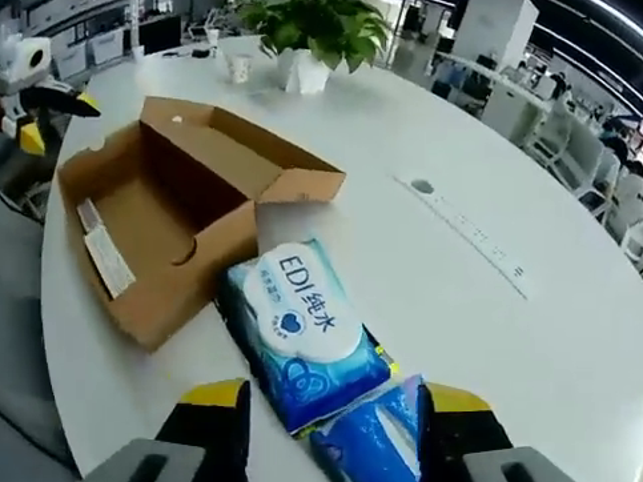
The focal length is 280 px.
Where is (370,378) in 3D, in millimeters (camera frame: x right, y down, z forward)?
(37, 105, 195)

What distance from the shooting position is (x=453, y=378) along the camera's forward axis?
240mm

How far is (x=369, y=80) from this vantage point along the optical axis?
34.30 inches

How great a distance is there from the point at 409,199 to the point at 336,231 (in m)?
0.148

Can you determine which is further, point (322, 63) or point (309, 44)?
point (322, 63)

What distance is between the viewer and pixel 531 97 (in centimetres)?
219.3

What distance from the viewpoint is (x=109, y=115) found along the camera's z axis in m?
0.540

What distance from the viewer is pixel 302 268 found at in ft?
0.760

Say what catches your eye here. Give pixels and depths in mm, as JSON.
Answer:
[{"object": "wet-wipe pack", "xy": [300, 338], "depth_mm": 188}, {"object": "white table", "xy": [533, 350], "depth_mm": 266}, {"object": "soft tissue pack", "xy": [380, 470], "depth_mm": 138}]

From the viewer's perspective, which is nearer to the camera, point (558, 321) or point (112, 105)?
point (558, 321)

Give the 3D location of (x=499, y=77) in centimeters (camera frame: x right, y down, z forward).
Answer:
(203.7, -194.3, 238.8)

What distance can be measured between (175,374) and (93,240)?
0.516ft

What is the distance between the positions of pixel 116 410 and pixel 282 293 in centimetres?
20.0

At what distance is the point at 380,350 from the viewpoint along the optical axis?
9.89 inches

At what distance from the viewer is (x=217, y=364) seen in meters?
0.225

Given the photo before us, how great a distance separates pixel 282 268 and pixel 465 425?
18.4 cm

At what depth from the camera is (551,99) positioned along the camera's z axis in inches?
125.29
